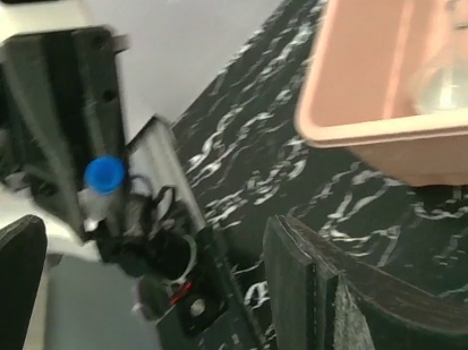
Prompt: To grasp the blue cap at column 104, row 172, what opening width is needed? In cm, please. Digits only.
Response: 1.5

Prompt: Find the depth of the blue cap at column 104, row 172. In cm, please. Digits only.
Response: 19.0

